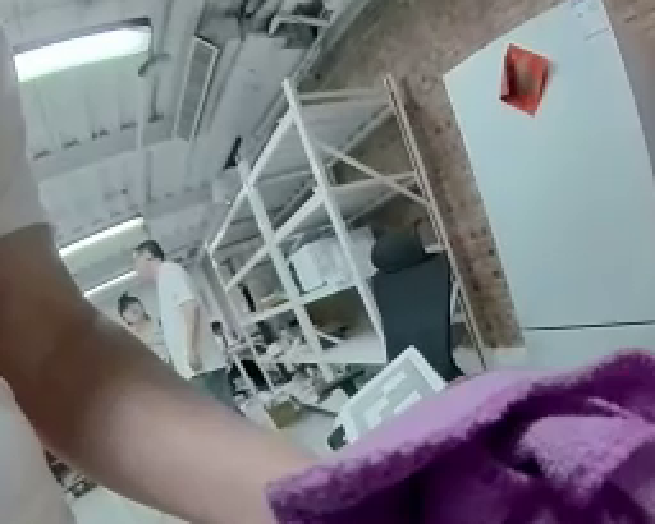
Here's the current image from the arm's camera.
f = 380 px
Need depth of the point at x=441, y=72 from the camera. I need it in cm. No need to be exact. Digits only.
193
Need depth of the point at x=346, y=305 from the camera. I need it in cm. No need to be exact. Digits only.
338
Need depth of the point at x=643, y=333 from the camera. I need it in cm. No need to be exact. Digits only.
77
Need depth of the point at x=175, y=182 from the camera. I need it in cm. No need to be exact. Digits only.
491
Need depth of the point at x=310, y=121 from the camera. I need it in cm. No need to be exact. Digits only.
210
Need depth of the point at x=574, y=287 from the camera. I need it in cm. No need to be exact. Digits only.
93
